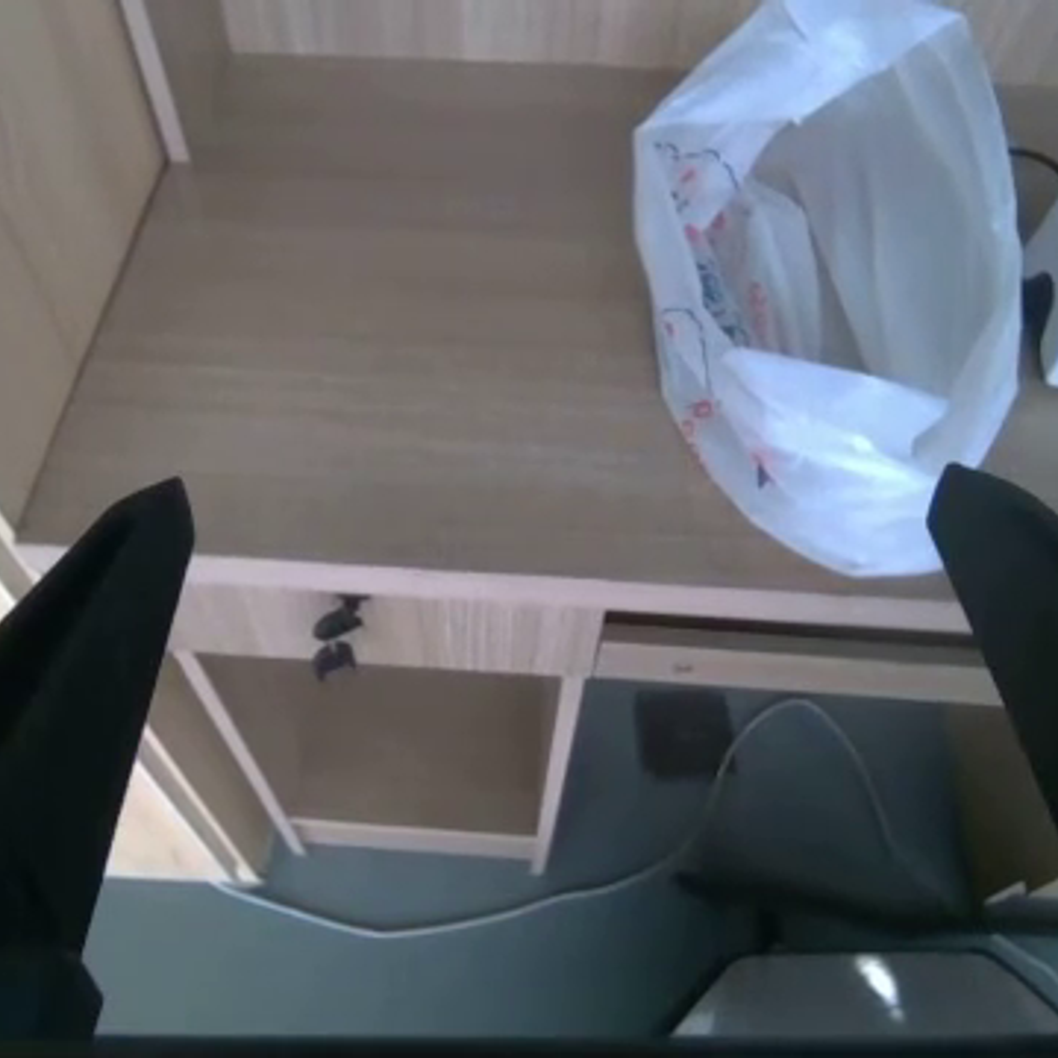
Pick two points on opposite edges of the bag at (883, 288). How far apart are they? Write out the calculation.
Real span ≈ 18.4 cm
Endpoints: (650, 288), (1018, 288)
Span in pixels = 1018 - 650 = 368 px
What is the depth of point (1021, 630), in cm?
10.8
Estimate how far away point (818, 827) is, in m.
1.16
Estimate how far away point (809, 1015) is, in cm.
104.5
